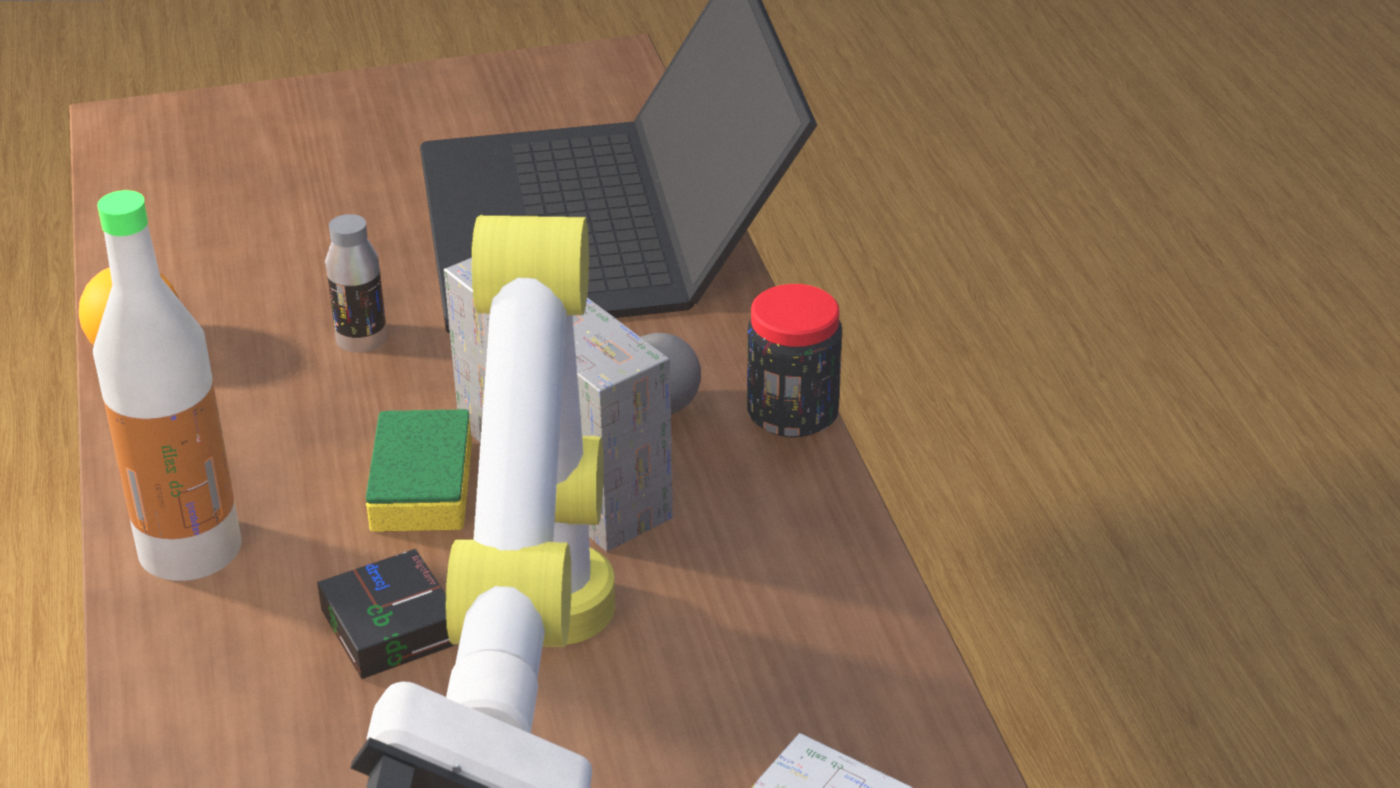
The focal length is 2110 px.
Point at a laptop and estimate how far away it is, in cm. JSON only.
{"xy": [643, 170], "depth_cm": 198.3}
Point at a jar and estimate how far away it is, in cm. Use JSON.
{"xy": [794, 360], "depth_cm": 162.3}
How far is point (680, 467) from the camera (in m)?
1.647
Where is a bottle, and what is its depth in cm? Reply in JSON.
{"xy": [355, 286], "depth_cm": 173.3}
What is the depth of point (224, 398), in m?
1.722
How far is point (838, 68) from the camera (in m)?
4.024
